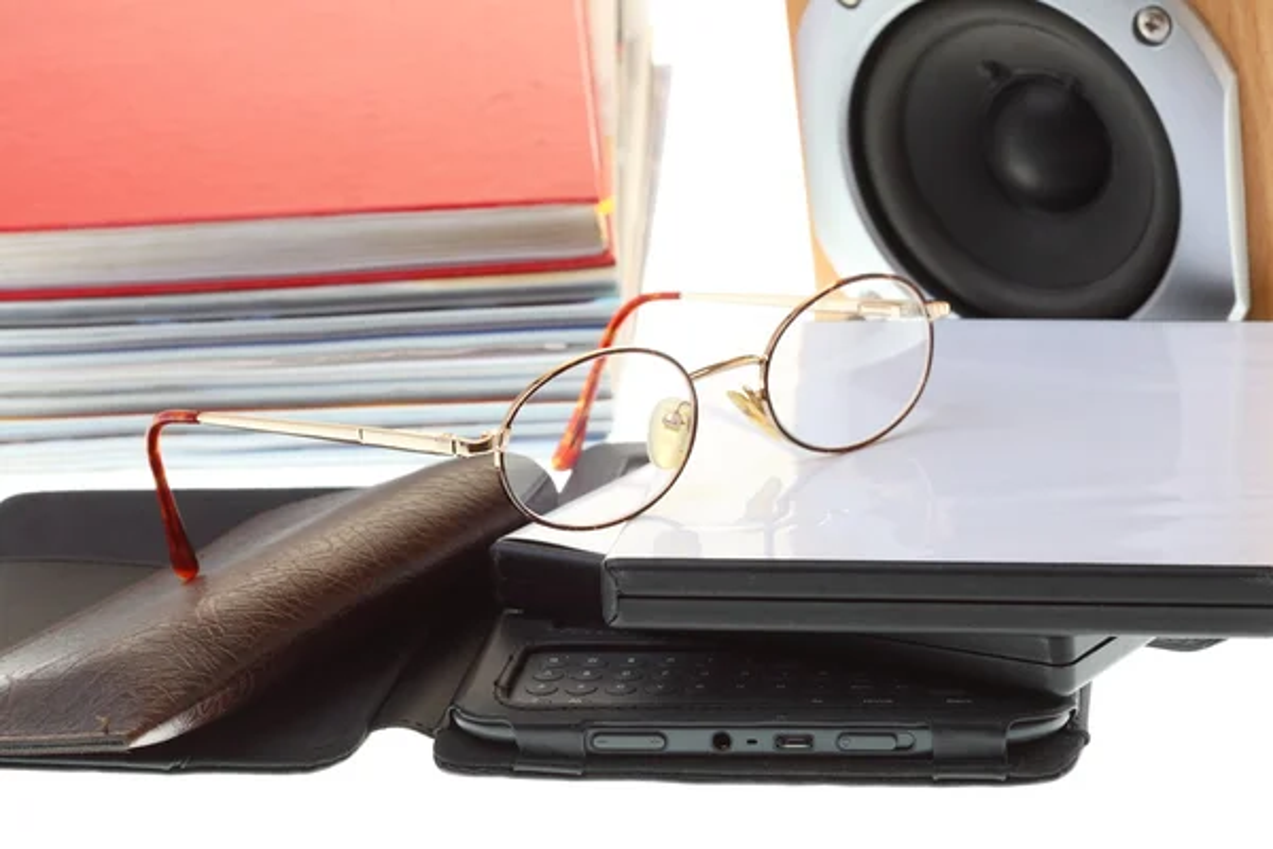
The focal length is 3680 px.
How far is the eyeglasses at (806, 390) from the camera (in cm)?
91.0
